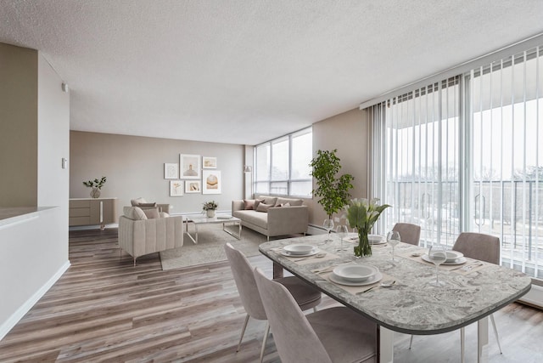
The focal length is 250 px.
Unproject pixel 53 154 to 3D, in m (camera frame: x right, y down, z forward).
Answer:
(-2.60, -0.32, 2.99)

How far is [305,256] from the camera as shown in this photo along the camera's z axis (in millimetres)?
1715

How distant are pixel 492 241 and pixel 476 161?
1446 millimetres

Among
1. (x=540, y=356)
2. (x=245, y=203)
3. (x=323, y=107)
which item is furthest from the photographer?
(x=245, y=203)

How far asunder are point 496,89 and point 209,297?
3.80 meters

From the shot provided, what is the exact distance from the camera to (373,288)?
1200 millimetres

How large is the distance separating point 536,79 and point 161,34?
356 cm

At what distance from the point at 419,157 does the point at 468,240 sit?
1754mm

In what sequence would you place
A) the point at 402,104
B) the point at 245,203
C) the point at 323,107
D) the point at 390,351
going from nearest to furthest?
the point at 390,351 < the point at 402,104 < the point at 323,107 < the point at 245,203

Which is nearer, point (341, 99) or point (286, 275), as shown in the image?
point (286, 275)

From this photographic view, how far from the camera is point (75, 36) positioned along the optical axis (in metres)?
2.34

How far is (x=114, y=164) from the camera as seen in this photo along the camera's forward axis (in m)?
6.93

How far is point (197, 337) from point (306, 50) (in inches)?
110

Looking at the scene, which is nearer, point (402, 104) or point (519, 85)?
point (519, 85)

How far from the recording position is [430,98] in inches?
132

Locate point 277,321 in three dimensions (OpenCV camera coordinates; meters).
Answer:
(0.03, 0.58, 1.04)

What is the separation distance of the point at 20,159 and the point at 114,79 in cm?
143

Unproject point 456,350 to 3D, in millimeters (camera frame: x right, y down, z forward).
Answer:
(1335, 1222, 1812)

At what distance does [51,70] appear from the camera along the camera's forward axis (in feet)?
9.67

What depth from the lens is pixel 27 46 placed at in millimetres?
2529

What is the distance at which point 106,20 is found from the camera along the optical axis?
2.11 metres

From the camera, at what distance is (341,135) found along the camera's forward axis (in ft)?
16.0

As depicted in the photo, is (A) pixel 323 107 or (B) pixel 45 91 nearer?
(B) pixel 45 91
